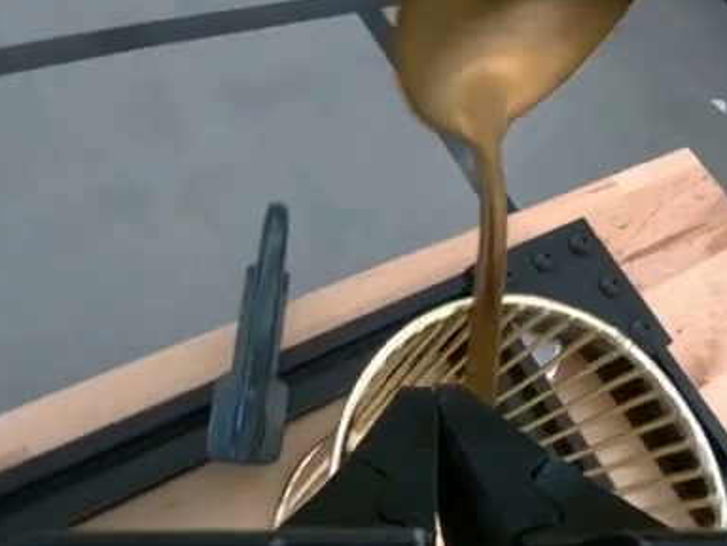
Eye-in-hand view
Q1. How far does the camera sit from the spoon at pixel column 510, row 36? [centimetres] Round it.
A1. 10 centimetres

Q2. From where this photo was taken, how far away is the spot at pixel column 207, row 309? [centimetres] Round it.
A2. 116 centimetres

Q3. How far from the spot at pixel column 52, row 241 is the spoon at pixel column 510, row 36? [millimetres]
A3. 1229 millimetres

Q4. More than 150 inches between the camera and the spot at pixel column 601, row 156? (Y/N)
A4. N

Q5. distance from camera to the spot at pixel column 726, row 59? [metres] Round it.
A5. 1.92 metres

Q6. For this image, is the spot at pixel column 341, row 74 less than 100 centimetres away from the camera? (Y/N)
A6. N

